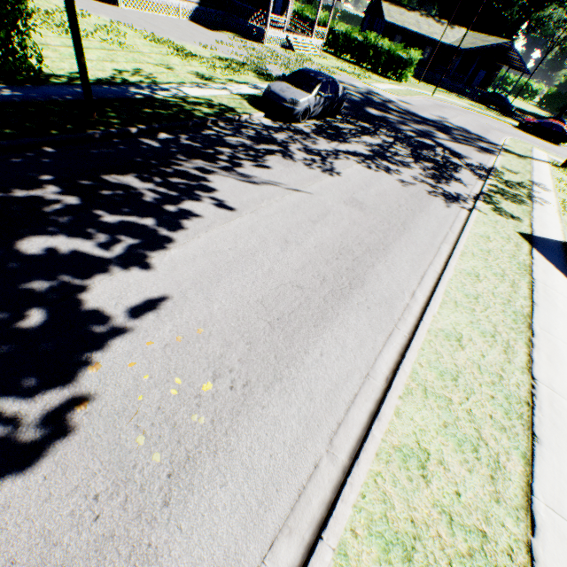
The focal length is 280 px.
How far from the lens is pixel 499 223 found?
10.1 m

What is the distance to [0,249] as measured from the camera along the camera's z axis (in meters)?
4.31

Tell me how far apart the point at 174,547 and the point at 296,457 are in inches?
57.3

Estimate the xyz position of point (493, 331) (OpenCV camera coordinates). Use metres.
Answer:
(4.33, 0.99, 5.84)

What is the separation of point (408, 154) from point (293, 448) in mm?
14095

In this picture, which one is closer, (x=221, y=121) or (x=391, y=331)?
(x=391, y=331)

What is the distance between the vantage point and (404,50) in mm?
30594

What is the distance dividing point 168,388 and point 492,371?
5.39 metres

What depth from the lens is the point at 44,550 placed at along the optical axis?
7.97 feet

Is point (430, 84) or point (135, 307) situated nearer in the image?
point (135, 307)

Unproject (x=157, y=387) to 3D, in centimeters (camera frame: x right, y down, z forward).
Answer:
(-158, 130, 355)

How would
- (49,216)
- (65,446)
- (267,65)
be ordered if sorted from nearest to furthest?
1. (65,446)
2. (49,216)
3. (267,65)

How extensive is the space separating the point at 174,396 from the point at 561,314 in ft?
29.3

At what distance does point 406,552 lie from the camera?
297 centimetres

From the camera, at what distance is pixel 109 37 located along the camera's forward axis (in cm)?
1398

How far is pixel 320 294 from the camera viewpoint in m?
5.43

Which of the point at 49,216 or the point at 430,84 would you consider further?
the point at 430,84

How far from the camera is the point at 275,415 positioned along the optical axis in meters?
3.69

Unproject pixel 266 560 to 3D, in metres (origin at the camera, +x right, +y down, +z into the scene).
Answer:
(-0.17, 2.68, 2.75)

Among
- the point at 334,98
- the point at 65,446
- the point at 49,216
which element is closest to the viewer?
the point at 65,446

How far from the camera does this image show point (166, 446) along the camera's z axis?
3.16m

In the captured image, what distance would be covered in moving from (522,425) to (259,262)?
5.11m

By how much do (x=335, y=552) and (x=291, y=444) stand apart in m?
1.06
